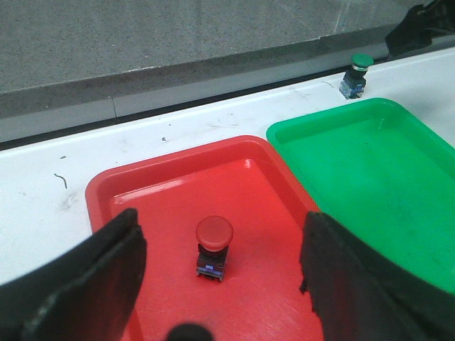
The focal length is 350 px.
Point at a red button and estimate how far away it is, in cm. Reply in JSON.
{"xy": [214, 230], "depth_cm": 34.8}
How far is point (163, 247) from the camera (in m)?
0.414
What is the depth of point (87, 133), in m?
0.548
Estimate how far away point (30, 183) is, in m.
0.471
